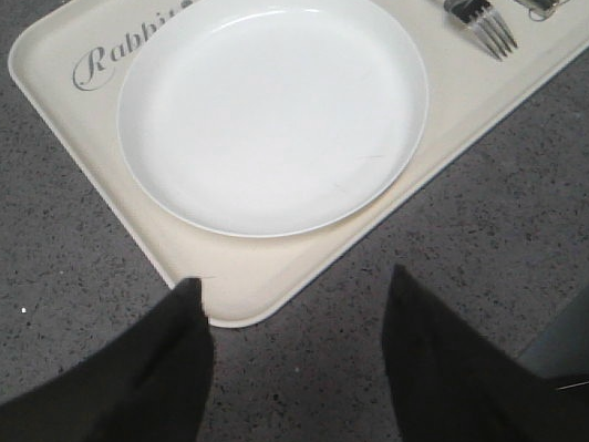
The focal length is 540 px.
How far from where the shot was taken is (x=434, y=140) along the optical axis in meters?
0.318

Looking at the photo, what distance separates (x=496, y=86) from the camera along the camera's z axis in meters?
0.328

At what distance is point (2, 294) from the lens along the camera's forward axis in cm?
30.7

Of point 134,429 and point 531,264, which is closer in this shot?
point 134,429

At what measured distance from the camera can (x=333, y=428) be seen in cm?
26.0

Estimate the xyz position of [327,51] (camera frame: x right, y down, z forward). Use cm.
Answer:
(2.1, -11.1, 35.1)

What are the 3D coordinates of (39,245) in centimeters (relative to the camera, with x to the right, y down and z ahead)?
(-14.6, 1.4, 31.7)

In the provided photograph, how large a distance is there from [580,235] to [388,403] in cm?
13.4

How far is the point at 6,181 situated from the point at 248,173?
5.96 inches

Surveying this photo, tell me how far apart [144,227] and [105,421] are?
9.93 inches

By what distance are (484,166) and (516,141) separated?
2.6 centimetres

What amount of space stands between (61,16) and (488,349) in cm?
38.9

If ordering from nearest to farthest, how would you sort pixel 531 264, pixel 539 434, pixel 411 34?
pixel 539 434, pixel 531 264, pixel 411 34

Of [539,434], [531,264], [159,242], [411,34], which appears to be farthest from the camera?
[411,34]

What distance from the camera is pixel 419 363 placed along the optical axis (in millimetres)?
100

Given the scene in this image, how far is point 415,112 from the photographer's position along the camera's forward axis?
31.5 centimetres

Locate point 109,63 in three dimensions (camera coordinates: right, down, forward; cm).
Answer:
(-12.6, -10.7, 36.8)

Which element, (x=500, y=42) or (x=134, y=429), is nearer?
(x=134, y=429)

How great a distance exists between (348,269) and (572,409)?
8.59 inches

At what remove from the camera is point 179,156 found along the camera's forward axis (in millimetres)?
330

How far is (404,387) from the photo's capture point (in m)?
0.108

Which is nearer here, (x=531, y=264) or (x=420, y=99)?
(x=531, y=264)

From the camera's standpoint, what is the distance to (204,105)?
0.344 meters
